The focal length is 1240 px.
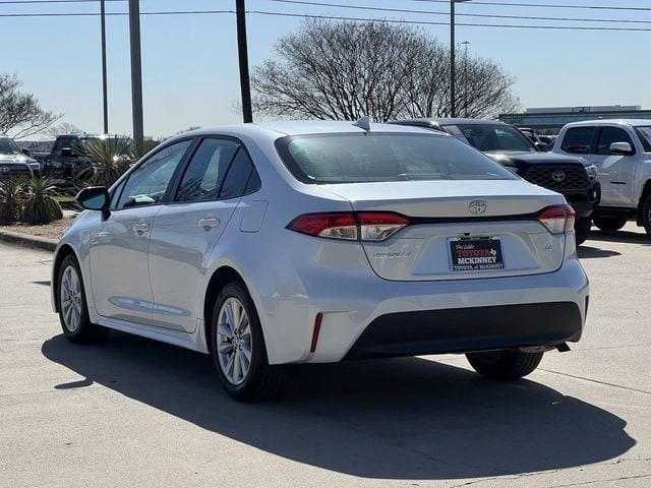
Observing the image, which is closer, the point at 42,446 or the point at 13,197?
the point at 42,446

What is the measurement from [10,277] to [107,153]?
716 cm

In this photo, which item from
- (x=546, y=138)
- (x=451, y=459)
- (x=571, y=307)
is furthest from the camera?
(x=546, y=138)

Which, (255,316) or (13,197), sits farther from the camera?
(13,197)

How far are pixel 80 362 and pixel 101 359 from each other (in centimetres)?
18

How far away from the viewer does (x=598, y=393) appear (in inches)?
289

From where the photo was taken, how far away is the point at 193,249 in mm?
7410

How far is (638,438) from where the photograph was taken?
6.21 m

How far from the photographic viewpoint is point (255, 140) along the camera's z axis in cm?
739

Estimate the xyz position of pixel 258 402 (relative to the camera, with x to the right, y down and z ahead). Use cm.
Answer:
(-37, 89, 698)

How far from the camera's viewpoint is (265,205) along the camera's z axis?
6863mm

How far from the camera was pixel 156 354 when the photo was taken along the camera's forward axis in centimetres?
889

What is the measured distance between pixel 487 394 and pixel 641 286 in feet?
18.7

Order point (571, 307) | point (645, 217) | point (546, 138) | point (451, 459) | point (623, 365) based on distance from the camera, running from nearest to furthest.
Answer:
point (451, 459), point (571, 307), point (623, 365), point (645, 217), point (546, 138)

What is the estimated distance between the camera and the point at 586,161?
17.8 metres

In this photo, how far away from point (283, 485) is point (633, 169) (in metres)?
14.1

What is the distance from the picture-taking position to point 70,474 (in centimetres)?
559

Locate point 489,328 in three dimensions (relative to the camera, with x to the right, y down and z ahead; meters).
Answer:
(0.87, 0.45, 6.59)

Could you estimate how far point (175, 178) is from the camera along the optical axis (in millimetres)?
8078

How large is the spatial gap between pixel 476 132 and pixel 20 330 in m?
9.62

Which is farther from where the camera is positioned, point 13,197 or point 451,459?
point 13,197

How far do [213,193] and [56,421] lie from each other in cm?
173

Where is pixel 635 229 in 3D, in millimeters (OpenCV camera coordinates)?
(5202, -248, 20875)
